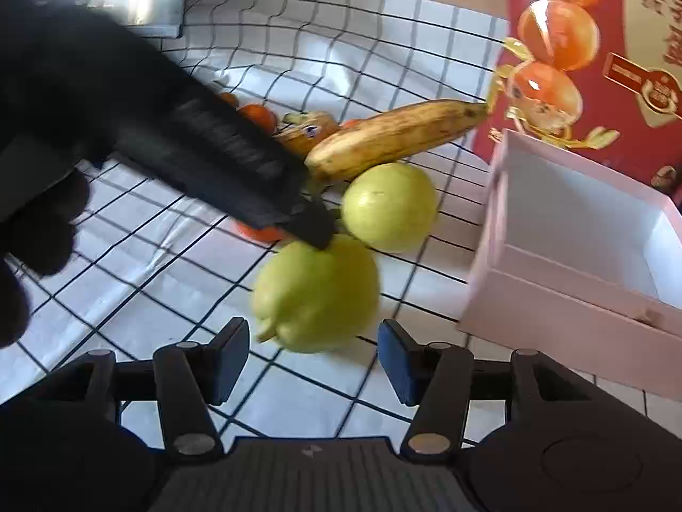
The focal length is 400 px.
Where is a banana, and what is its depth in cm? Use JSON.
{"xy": [407, 131], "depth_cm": 24.2}
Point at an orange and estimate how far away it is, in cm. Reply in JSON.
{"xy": [561, 34], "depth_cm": 28.9}
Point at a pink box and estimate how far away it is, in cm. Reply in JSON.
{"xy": [594, 290], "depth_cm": 17.1}
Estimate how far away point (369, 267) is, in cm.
19.5
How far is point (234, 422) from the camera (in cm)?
16.9
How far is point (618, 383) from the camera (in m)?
0.187
